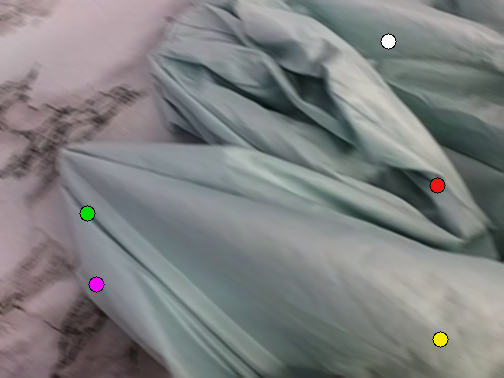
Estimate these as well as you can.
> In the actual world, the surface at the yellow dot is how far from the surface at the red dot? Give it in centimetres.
approximately 5.2 cm
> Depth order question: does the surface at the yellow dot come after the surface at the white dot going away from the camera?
no
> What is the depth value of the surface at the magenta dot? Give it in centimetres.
approximately 11.1 cm
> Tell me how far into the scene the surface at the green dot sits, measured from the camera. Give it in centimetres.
approximately 11.6 cm
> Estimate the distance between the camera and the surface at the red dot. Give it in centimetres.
approximately 10.6 cm
